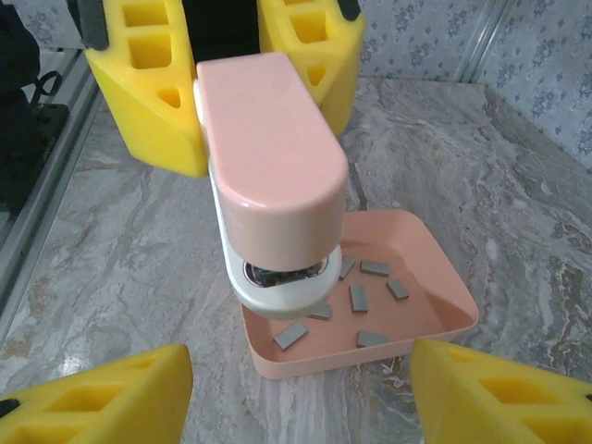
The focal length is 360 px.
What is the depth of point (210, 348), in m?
0.276
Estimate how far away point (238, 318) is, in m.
0.297
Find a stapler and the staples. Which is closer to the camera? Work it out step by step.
Stapler: at (273, 157), depth: about 5.9 cm
Staples: at (358, 296), depth: about 31.8 cm
Comparison: 5.9 < 31.8
Closer: stapler
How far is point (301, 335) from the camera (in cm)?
28.5
